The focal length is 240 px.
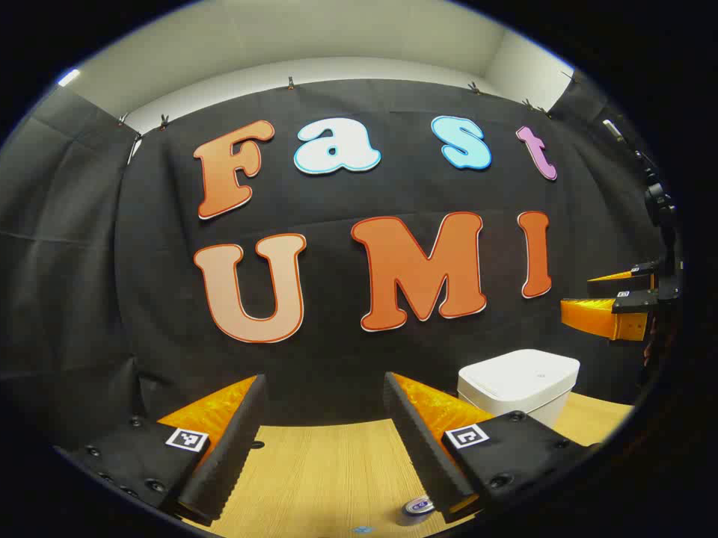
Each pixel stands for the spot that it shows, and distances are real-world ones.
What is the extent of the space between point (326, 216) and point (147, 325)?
63.4 centimetres

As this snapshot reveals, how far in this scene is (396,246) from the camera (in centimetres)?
60.6

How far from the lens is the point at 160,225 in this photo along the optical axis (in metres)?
0.52

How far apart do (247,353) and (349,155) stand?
67.9 centimetres

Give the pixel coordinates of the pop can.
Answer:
[418, 506]

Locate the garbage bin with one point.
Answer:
(518, 381)

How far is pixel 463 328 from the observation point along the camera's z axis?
0.62 metres

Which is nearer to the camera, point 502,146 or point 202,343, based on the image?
point 202,343

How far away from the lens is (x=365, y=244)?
596 mm

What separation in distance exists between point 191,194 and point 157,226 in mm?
153

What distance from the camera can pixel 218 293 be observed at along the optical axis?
53.9 cm

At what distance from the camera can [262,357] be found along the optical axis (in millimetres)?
555

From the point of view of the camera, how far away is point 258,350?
1.817ft

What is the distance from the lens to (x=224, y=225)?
55.0 cm

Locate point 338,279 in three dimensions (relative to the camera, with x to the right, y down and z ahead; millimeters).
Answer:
(-50, 28, 588)

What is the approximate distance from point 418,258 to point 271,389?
0.57 metres

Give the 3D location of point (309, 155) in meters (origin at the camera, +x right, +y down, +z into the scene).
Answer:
(-0.127, -0.364, 0.591)
